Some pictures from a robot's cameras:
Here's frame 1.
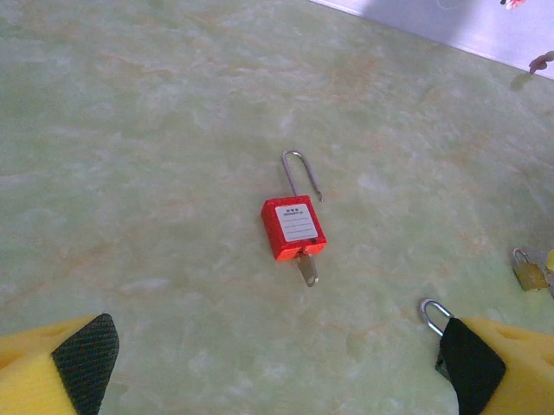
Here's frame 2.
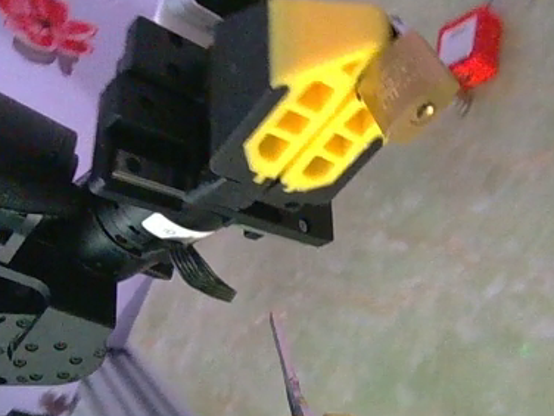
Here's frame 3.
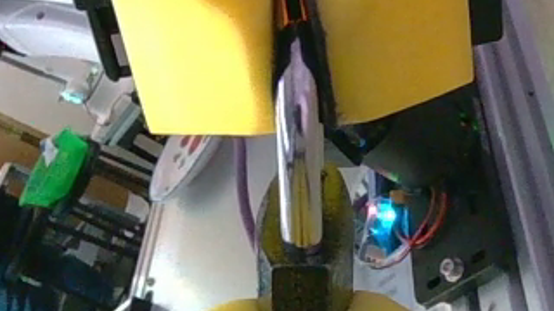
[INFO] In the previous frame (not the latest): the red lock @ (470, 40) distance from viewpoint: 36.1 cm
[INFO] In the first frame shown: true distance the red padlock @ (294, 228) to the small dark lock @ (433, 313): 13.8 cm
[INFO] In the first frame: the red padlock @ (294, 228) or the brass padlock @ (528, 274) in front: the red padlock
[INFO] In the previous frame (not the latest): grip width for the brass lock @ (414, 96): 2.3 cm
